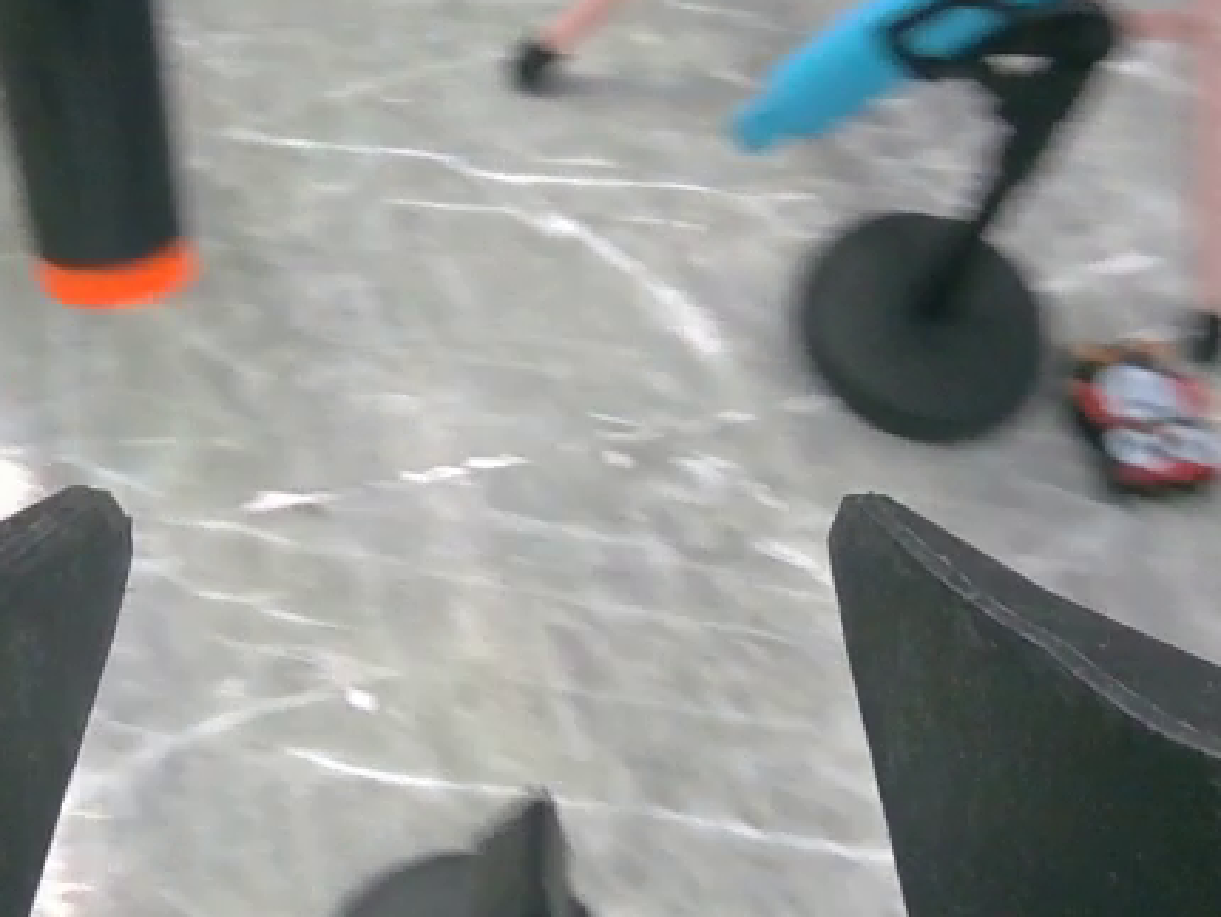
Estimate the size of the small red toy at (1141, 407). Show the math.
Actual size ≈ 7.0 cm
Edges: (1120, 341), (1168, 492)
Apparent size = √((1168 - 1120)² + (492 - 341)²) = 158 px
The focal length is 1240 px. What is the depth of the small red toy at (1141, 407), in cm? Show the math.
Depth = focal length × actual size / apparent size = 1240 × 7.0 / 158 = 54.9 cm
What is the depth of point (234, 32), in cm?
62.4
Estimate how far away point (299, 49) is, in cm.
62.0
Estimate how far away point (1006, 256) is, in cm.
55.8
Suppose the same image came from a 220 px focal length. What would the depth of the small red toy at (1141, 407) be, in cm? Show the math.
Depth = focal length × actual size / apparent size = 220 × 7.0 / 158 = 9.7 cm
